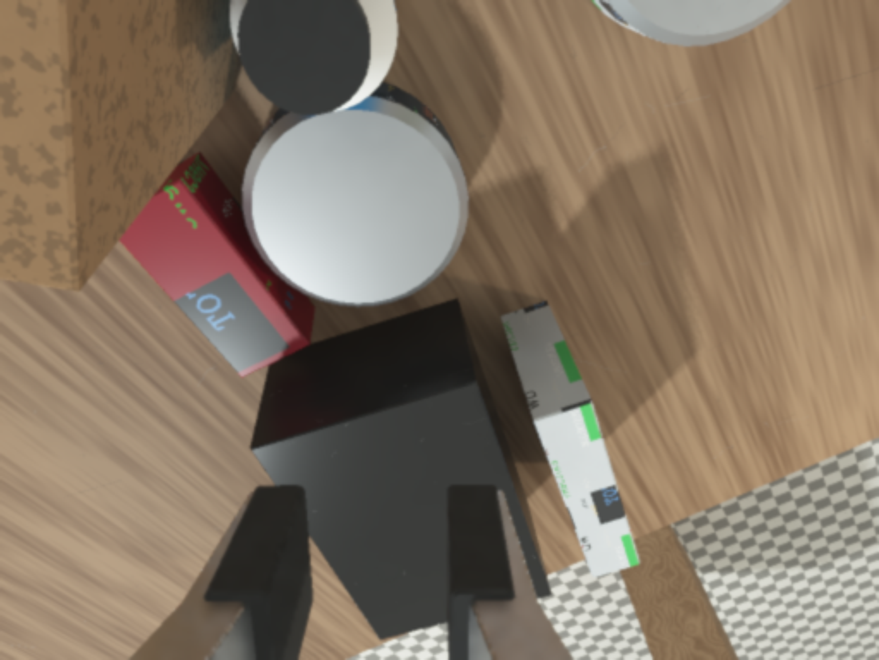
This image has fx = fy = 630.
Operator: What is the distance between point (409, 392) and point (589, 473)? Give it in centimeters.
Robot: 8cm
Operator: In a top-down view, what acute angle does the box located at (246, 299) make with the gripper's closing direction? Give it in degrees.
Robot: 63 degrees
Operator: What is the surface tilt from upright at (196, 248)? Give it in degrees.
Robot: 90 degrees
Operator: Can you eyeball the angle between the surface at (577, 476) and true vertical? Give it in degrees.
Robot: 90 degrees
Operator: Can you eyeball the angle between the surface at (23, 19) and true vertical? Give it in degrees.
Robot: 90 degrees
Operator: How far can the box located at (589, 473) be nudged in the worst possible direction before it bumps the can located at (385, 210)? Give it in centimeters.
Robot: 5cm
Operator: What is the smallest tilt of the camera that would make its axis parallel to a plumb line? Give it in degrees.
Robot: 34 degrees
